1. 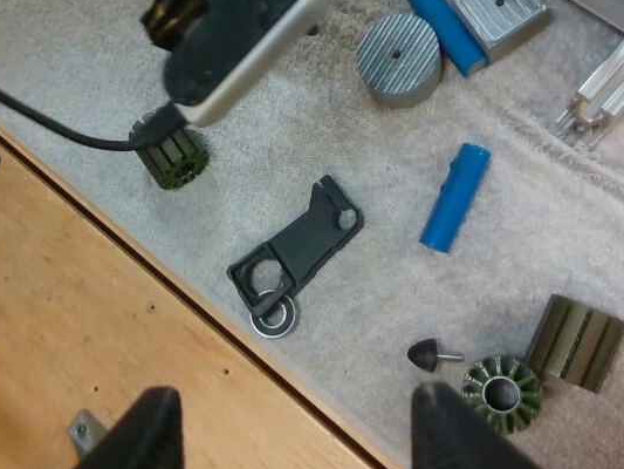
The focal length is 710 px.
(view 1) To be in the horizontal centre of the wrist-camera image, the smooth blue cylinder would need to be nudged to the left.
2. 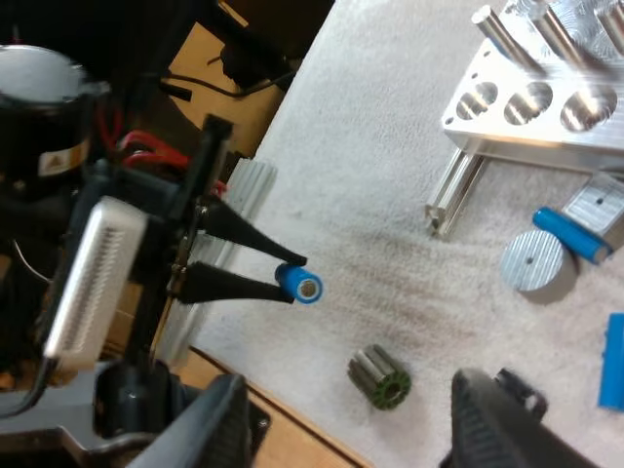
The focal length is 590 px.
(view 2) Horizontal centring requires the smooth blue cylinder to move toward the left.
